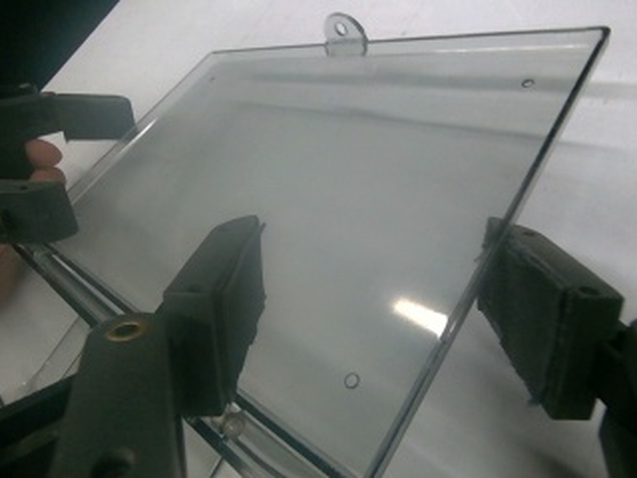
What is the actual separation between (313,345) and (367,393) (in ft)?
0.079

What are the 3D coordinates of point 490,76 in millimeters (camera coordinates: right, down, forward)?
(62, -58, 152)

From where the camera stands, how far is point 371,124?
0.172 m

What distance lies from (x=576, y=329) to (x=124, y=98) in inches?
9.64

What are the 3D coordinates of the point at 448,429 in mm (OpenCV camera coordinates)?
(33, 47, 106)

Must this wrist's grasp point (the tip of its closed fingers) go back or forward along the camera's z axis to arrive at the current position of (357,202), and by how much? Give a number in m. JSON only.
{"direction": "forward", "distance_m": 0.041}

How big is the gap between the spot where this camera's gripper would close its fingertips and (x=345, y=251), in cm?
2.8

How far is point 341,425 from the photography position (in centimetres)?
9.9

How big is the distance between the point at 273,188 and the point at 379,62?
0.240 ft

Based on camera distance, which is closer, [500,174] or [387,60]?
[500,174]

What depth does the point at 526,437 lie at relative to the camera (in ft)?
0.318

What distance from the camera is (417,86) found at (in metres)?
0.170

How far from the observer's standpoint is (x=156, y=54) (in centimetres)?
33.0

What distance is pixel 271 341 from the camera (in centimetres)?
13.0

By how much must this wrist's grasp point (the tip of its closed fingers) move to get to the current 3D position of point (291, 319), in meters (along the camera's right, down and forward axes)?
(-0.022, 0.018, 0.021)

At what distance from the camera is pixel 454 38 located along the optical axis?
175 mm

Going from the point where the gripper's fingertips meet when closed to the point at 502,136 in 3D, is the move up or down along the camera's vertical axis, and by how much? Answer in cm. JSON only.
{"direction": "up", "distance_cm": 3.8}

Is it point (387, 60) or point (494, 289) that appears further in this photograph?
point (387, 60)

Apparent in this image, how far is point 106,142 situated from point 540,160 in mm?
270

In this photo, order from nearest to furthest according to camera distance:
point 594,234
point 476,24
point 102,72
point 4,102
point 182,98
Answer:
point 594,234, point 476,24, point 4,102, point 182,98, point 102,72

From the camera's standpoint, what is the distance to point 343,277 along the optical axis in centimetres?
13.2

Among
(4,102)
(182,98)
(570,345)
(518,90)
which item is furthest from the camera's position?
(182,98)

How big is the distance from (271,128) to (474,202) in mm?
116

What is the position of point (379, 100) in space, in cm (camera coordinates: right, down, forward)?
(2.5, -5.7, 17.7)

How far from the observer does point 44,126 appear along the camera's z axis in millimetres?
234

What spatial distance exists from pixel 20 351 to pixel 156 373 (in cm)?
20.5
